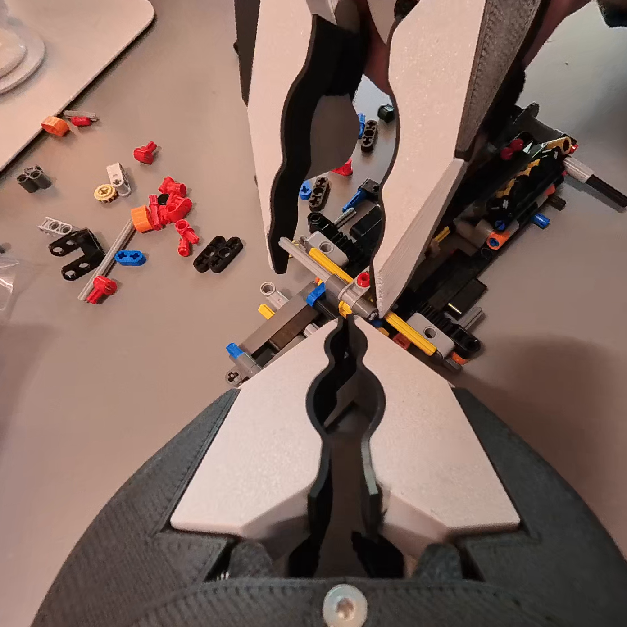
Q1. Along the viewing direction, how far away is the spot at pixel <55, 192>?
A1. 10.1in.

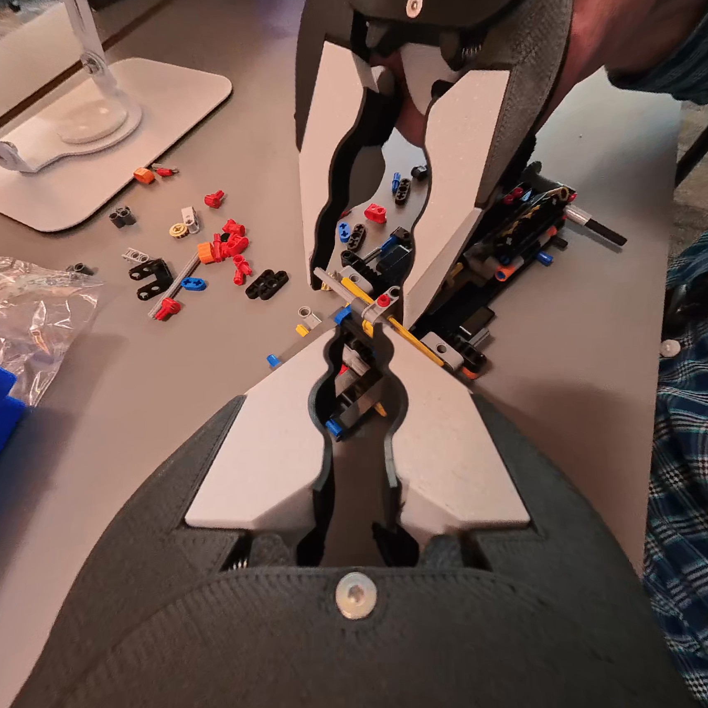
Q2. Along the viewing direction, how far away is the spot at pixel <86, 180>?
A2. 11.2in.

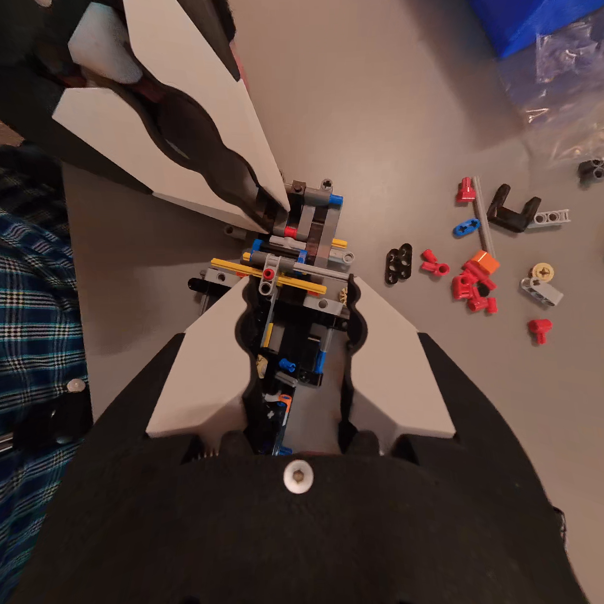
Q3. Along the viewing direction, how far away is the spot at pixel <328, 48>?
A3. 6.9in.

